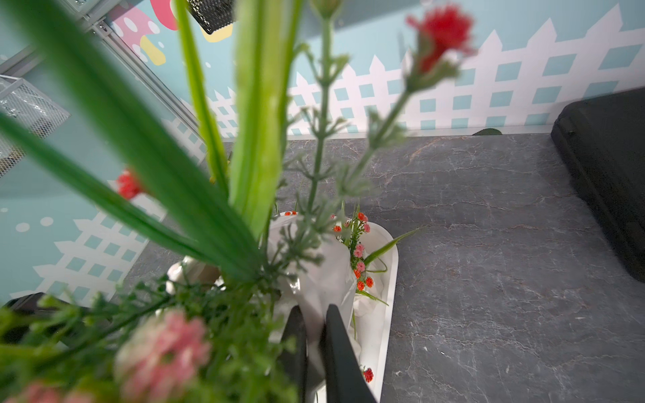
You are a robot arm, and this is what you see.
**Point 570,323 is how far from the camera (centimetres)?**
26.0 centimetres

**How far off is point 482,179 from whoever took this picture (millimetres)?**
384 millimetres

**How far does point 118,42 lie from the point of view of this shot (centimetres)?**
61.6 centimetres

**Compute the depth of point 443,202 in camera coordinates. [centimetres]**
38.9 centimetres

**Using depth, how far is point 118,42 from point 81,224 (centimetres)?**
47.5 centimetres

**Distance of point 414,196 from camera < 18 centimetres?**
No

